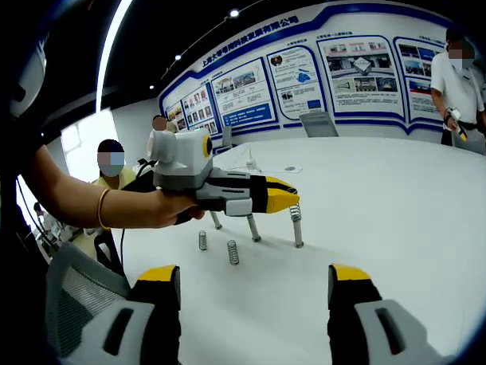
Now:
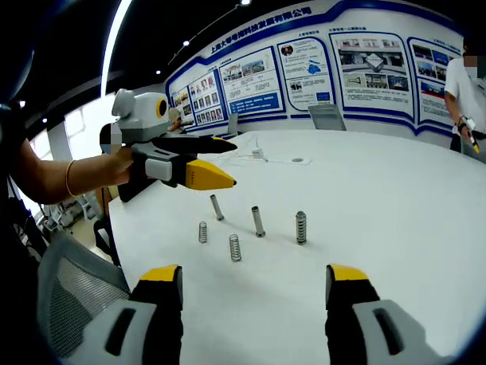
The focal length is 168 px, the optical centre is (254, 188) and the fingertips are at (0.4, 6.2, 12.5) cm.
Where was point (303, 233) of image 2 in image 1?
[300, 237]
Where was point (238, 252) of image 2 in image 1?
[236, 256]
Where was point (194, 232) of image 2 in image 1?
[194, 241]
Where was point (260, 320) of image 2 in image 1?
[259, 318]
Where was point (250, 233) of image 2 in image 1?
[247, 239]
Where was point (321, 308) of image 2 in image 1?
[323, 308]
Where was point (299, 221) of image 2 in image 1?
[295, 225]
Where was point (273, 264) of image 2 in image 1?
[271, 266]
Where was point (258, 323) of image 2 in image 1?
[258, 320]
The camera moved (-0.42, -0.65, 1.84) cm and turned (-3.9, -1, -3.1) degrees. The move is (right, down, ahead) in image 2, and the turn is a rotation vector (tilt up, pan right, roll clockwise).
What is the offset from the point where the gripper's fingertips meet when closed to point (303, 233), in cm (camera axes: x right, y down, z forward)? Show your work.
Same point in image 1: (300, 237)
Lens distortion: small
Without the rotation = (300, 237) rotated by (3.9, 1, 3.1) degrees = (300, 227)
Disparity in y = 227 − 233 = -6 px, too small to triangulate
Depth by eye ≈ 23.9 cm
Right of the camera ≈ 7.4 cm
Down from the camera ≈ 6.8 cm
From the fingertips = (right, down, depth) − fingertips = (7.4, 6.8, 23.9) − (0.4, 6.2, 12.5) = (7.0, 0.6, 11.4) cm
Between the fingers? no
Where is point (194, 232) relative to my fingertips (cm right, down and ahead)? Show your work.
Same point in image 1: (194, 241)
Lens distortion: small
Without the rotation = (194, 241) rotated by (3.9, 1, 3.1) degrees = (196, 225)
Disparity in y = 225 − 232 = -7 px, too small to triangulate
Depth by eye ≈ 32.6 cm
Right of the camera ≈ -12.7 cm
Down from the camera ≈ 9.1 cm
From the fingertips = (right, down, depth) − fingertips = (-12.7, 9.1, 32.6) − (0.4, 6.2, 12.5) = (-13.1, 2.9, 20.1) cm
Between the fingers? no
